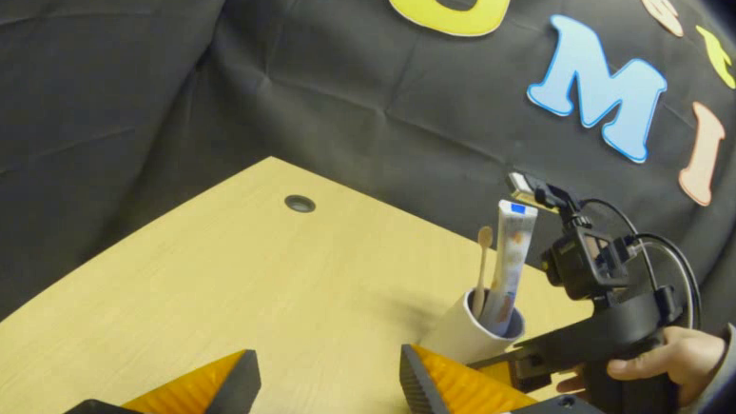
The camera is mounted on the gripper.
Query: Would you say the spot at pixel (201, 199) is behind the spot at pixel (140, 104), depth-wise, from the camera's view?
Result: No.
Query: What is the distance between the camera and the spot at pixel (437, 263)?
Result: 55.7 cm.
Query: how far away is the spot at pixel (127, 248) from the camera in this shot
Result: 29.9 cm.
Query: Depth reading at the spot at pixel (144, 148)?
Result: 68.1 cm.
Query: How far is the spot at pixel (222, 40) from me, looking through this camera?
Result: 74.5 cm.
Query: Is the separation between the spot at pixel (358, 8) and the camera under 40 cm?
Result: No.
